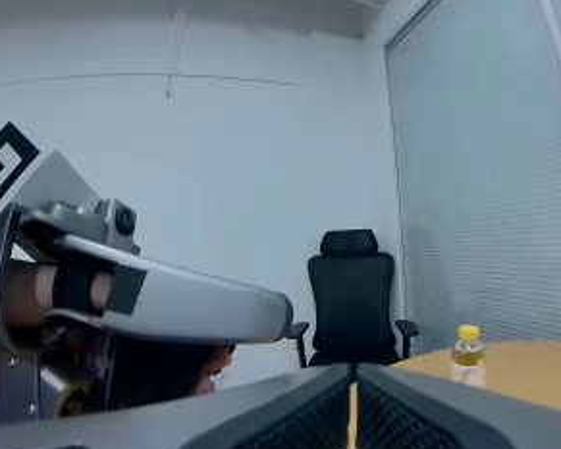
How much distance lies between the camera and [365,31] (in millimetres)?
1944

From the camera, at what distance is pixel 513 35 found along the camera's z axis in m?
0.770

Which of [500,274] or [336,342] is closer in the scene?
[500,274]

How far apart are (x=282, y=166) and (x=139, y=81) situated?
42.00 inches

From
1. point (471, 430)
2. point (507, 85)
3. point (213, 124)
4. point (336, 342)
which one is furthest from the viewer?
point (213, 124)

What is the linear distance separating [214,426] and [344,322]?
168.0 cm

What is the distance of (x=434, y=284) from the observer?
134.8 cm

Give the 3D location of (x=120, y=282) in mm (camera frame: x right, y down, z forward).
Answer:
(-72, 25, 127)

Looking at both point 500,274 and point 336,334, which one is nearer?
point 500,274

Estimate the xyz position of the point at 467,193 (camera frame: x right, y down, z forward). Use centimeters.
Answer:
(81.2, -13.7, 110.1)

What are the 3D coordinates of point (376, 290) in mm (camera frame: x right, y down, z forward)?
(553, 390, 1616)

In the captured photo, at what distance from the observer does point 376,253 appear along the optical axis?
66.90 inches

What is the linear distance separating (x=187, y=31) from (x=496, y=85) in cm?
190.7

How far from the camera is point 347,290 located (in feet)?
5.434

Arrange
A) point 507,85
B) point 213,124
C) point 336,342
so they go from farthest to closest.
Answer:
point 213,124 → point 336,342 → point 507,85

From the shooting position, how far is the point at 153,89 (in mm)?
1740

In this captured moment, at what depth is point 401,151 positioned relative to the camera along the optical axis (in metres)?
1.595

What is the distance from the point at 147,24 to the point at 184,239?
1.486 meters

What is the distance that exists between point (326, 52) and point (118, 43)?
1.446m

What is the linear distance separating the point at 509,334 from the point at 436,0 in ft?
5.539

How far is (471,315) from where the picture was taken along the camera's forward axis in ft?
3.582

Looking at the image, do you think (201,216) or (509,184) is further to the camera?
(201,216)

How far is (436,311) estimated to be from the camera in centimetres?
132.9
